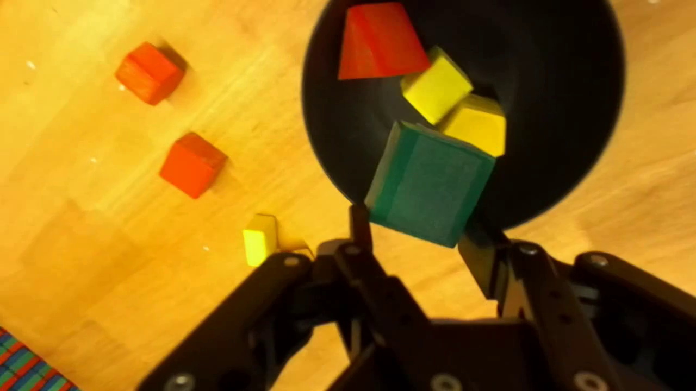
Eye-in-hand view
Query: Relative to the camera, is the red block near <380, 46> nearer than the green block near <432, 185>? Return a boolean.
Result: False
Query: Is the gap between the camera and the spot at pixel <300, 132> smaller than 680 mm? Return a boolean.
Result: True
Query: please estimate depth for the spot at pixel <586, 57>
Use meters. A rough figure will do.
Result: The spot at pixel <586, 57> sits about 0.22 m away.
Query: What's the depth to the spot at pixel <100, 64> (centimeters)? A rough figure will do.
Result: I'd say 32 cm.
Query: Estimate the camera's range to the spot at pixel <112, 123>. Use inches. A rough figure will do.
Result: About 14 in from the camera.
